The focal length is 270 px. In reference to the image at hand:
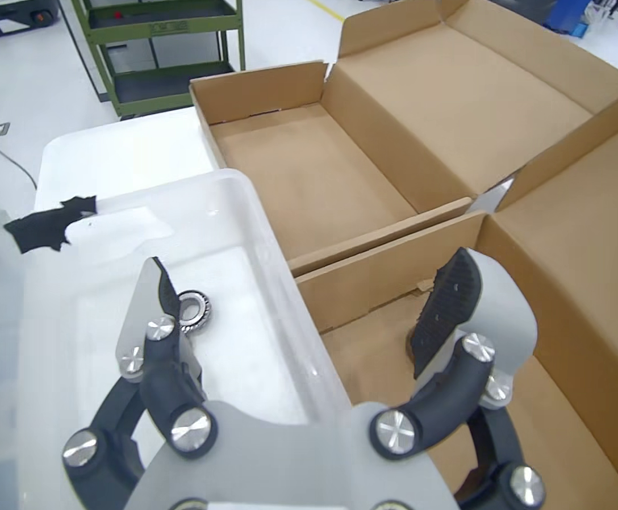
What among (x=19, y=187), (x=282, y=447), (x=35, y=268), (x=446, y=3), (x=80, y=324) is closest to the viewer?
(x=282, y=447)

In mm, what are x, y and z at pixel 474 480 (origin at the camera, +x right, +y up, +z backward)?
(44, -60, -70)

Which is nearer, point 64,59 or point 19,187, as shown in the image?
point 19,187

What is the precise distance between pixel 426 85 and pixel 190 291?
0.38 metres

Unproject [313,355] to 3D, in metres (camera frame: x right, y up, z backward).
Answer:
(0.002, -0.055, -0.153)

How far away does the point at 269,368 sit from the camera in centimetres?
23.6

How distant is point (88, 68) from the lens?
1.26 meters

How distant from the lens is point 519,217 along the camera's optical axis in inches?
9.19

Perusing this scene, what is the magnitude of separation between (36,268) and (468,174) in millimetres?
401

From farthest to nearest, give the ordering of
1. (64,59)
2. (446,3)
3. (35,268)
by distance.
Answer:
(64,59)
(446,3)
(35,268)

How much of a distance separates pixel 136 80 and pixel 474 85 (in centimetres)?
157.1

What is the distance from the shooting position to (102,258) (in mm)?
233

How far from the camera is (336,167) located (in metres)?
0.36

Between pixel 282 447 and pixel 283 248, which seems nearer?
pixel 282 447

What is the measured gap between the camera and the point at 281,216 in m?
0.31

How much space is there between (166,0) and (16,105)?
1.08 m

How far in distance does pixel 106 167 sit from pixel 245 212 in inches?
10.21

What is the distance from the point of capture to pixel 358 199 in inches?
13.07

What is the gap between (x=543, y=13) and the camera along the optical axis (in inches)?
81.64

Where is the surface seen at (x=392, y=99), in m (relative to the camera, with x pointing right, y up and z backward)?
(0.106, 0.201, -0.337)

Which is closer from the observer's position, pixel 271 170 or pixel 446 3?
pixel 271 170

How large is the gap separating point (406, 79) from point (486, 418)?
15.95 inches

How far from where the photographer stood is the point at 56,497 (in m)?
0.18
